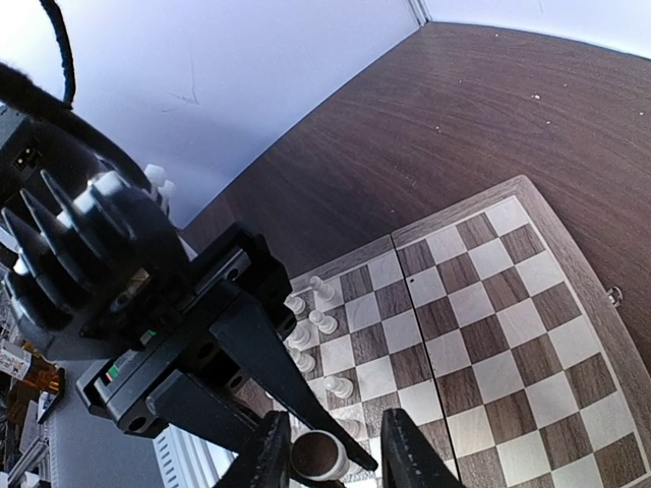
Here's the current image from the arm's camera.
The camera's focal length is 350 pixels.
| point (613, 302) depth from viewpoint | 19.7 centimetres |
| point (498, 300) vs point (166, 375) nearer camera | point (166, 375) |
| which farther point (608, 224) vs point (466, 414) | point (608, 224) |
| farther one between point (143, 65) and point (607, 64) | point (143, 65) |
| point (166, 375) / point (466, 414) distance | 19.0 centimetres |
